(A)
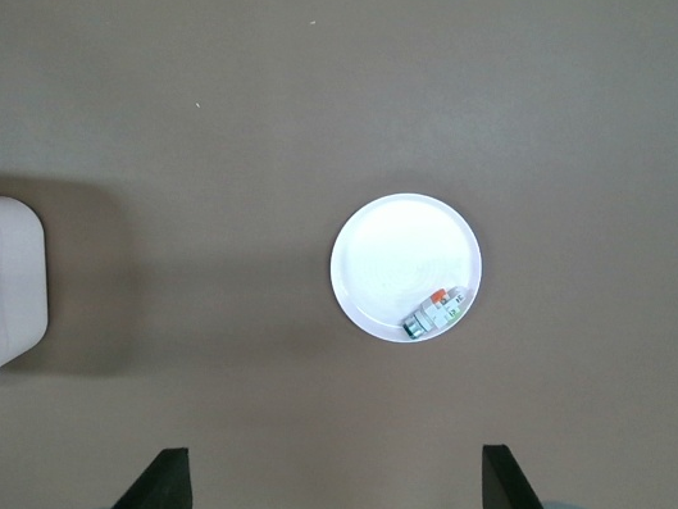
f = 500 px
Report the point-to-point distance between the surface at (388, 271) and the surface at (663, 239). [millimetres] 344 millimetres
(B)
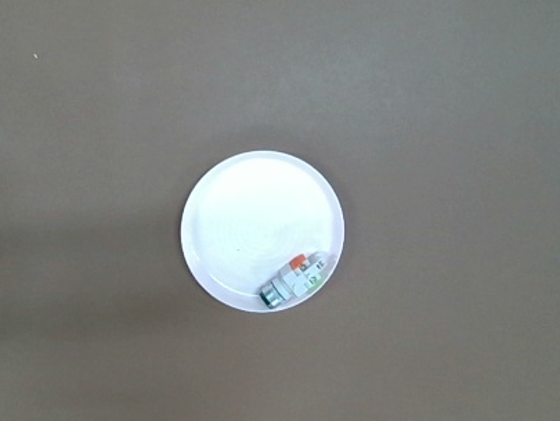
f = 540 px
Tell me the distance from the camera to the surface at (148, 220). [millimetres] 610 millimetres
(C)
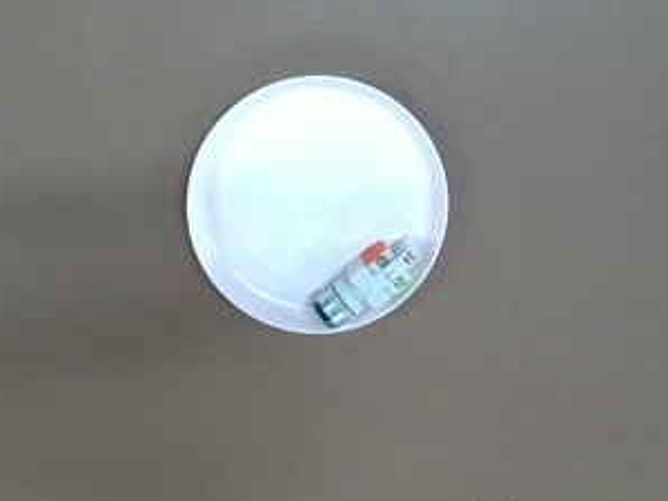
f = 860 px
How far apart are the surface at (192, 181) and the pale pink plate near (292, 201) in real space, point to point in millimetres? 73 millimetres
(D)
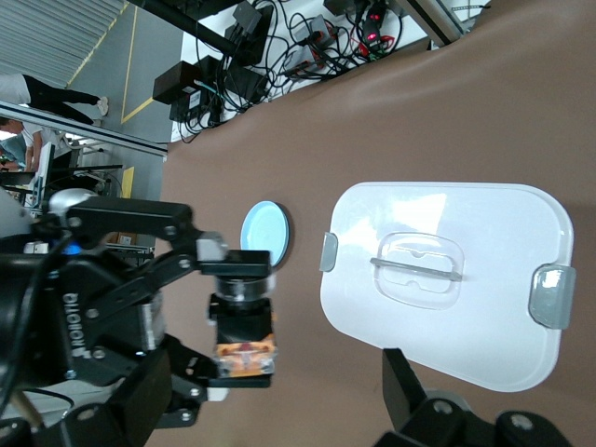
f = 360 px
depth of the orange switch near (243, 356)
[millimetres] 259 millimetres
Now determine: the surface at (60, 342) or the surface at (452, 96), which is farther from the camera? The surface at (452, 96)
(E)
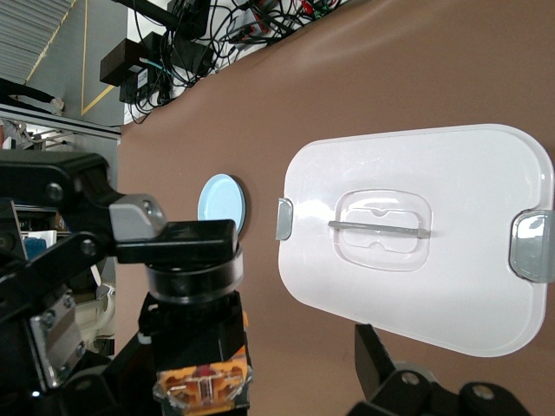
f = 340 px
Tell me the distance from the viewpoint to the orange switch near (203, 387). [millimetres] 154 millimetres
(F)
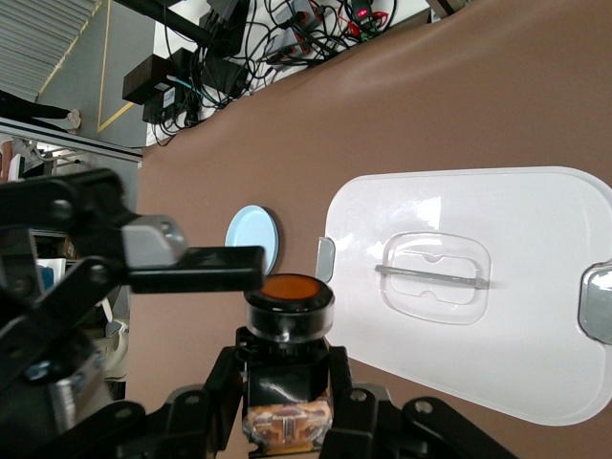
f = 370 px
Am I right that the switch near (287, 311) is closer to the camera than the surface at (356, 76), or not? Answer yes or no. Yes
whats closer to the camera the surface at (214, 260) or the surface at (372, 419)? The surface at (372, 419)
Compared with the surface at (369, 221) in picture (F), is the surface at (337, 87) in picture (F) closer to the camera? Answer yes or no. No
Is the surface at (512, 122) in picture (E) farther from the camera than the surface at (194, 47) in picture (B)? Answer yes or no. No
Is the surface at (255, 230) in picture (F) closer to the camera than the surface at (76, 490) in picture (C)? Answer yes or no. No
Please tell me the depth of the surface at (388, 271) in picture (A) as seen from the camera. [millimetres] 617 millimetres
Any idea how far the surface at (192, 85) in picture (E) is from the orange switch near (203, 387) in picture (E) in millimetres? 1008 millimetres
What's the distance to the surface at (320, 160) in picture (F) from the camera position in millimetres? 756 millimetres
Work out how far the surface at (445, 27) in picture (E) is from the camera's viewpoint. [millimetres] 520 millimetres
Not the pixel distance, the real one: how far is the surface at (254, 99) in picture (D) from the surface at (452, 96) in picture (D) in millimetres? 618 millimetres
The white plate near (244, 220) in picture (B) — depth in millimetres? 614 millimetres
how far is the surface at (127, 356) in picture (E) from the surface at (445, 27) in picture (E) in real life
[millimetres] 610 millimetres
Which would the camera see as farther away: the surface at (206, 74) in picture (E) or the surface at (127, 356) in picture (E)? The surface at (206, 74) in picture (E)
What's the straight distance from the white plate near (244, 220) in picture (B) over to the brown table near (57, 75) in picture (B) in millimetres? 264 millimetres
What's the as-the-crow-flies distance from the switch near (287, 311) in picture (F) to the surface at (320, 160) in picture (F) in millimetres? 654 millimetres
